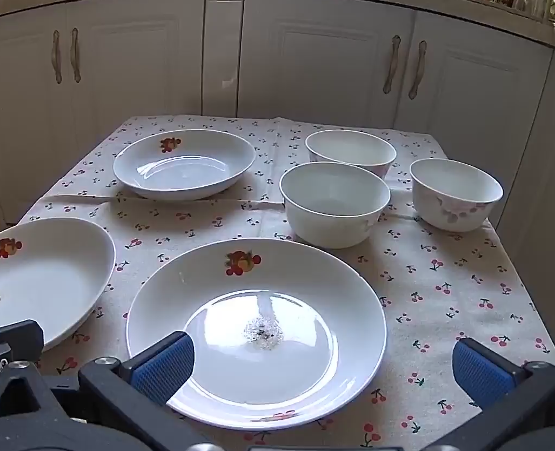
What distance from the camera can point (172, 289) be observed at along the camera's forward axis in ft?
1.00

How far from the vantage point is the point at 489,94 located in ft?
2.78

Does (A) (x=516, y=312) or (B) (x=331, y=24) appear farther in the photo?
(B) (x=331, y=24)

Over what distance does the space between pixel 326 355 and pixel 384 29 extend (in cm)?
77.8

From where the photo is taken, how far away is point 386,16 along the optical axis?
0.78 m

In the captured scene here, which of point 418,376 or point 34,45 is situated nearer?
point 418,376

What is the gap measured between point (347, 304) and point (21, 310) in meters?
0.28

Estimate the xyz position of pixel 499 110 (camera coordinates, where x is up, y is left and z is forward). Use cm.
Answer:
(29.7, -54.8, 87.0)

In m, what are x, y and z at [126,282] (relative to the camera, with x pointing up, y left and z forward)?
(-0.049, 0.135, 0.339)

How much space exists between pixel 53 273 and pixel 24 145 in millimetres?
899

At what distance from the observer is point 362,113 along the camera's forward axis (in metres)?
0.92

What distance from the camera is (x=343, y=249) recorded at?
388mm

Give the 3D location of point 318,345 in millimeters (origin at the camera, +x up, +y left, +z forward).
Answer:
(-86, -28, 278)

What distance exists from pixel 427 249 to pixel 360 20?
2.061 ft

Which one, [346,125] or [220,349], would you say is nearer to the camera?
[220,349]

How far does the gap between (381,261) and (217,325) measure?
17.0 cm

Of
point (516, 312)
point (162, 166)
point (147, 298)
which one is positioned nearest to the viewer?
point (147, 298)

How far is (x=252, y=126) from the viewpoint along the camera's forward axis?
2.173 feet

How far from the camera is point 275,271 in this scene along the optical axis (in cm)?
33.6

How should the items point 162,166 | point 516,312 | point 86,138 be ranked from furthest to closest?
point 86,138, point 162,166, point 516,312

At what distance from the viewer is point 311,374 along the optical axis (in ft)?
0.84

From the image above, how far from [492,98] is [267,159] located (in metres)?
0.65

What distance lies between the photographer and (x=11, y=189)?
1.08 m
